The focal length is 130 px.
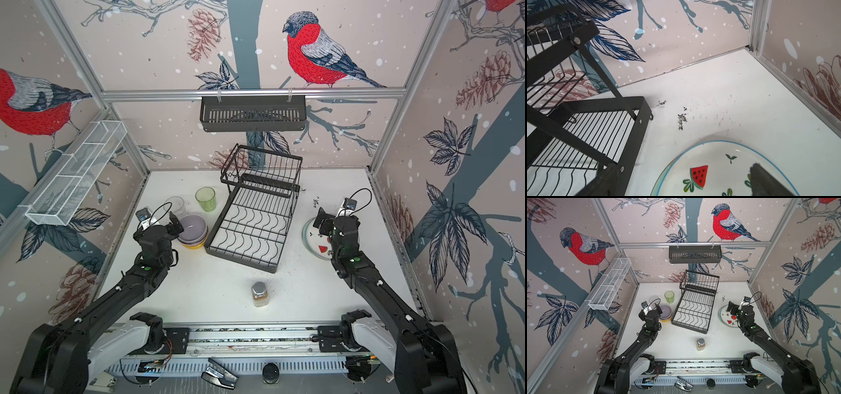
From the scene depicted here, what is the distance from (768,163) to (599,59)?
0.561m

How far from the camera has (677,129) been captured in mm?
334

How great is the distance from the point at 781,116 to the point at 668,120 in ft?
0.874

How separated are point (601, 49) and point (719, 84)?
1.357 ft

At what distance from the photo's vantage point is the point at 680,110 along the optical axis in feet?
1.214

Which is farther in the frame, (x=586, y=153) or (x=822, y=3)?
(x=822, y=3)

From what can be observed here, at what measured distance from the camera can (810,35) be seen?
310 mm

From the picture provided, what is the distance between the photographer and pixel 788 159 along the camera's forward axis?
0.243 m

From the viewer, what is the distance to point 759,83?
0.372 metres

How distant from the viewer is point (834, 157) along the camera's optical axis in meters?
0.230

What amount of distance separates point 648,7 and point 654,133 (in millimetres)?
354

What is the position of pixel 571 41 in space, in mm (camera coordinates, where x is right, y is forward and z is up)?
(-143, 168, 68)

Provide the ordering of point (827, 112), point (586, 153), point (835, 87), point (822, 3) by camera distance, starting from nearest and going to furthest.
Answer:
point (586, 153)
point (822, 3)
point (835, 87)
point (827, 112)

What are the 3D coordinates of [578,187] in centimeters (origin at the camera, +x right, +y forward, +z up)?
(-21.5, 27.7, -17.2)

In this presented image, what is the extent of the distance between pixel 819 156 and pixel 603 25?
23.98 inches

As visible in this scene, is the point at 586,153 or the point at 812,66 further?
the point at 812,66

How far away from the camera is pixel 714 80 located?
421mm

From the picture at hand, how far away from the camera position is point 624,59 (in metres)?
0.491

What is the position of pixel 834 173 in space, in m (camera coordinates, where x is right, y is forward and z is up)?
(0.245, 0.217, -0.115)

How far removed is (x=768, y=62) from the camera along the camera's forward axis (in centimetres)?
48.3

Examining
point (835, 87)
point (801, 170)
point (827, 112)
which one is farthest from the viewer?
point (827, 112)

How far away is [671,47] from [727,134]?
0.350 m

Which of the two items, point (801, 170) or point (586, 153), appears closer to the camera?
point (586, 153)
